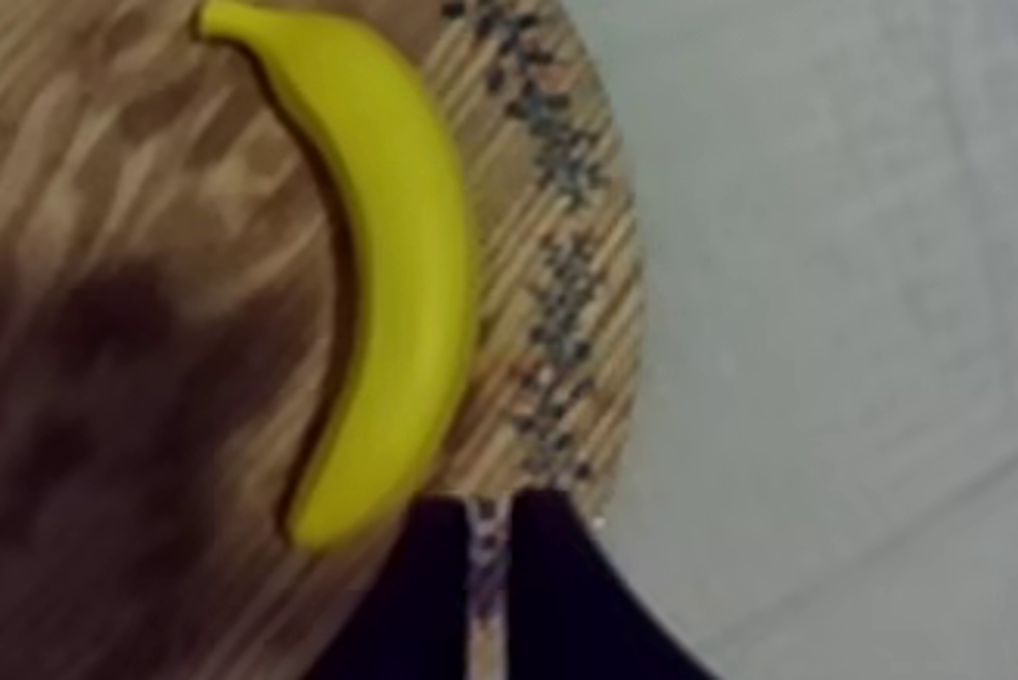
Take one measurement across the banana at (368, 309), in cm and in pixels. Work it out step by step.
Actual span ~ 14.0 cm
Opposite edges: (316, 14), (403, 503)
Span in pixels = sqrt((403 - 316)**2 + (503 - 14)**2) = 497 px
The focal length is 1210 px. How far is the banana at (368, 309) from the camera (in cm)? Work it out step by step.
Depth = focal length * actual span / span in pixels = 1210 * 14.0 / 497 = 34.1 cm
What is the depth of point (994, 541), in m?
0.37
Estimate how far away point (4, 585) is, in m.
0.32
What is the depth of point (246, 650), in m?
0.33
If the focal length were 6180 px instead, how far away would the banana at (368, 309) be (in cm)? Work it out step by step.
Depth = focal length * actual span / span in pixels = 6180 * 14.0 / 497 = 174.1 cm
